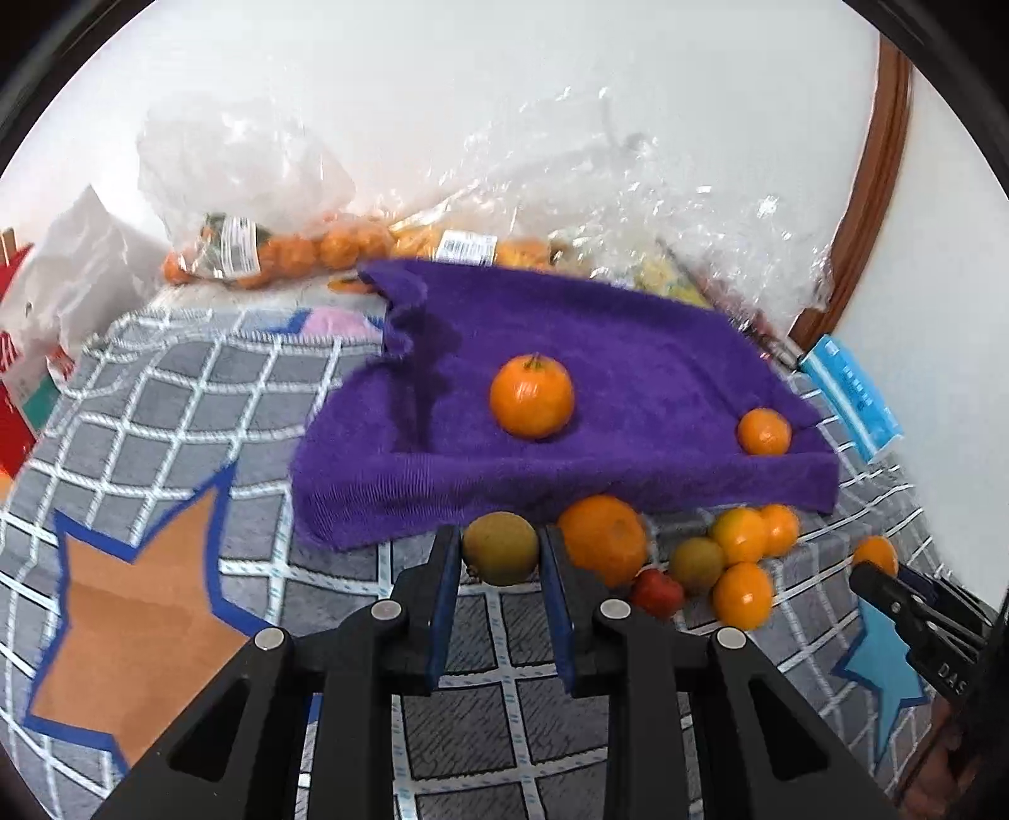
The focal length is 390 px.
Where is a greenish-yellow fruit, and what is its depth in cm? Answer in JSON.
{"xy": [500, 547], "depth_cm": 10.9}
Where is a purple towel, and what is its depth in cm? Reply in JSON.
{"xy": [631, 354], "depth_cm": 30.2}
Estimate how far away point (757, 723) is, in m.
0.040
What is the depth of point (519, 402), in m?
0.188
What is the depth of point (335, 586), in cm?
13.1
